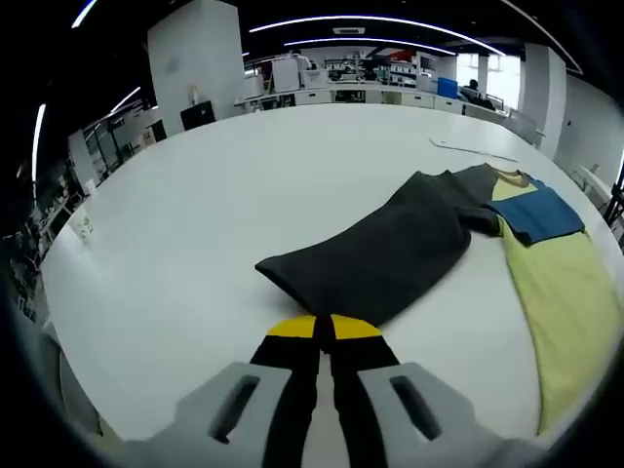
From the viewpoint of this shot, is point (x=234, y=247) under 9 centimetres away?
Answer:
no
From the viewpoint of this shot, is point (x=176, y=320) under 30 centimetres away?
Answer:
yes
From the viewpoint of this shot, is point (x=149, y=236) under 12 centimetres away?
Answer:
no
